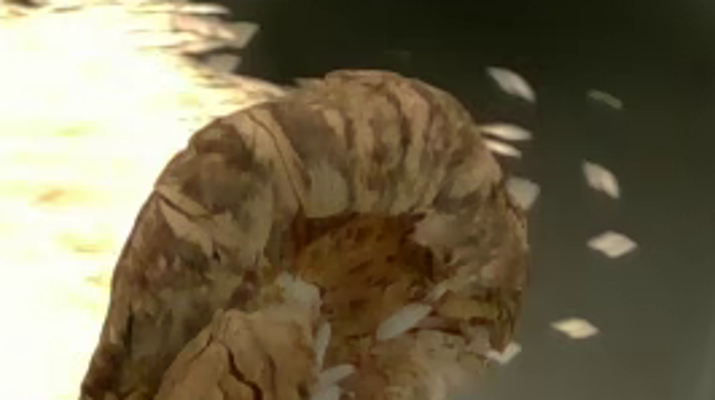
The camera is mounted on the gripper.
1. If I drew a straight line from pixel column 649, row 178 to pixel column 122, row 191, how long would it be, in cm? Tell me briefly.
About 11.1 centimetres.
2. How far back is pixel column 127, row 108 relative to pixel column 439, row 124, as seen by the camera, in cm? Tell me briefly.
by 9.2 centimetres
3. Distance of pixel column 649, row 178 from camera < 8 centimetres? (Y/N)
N
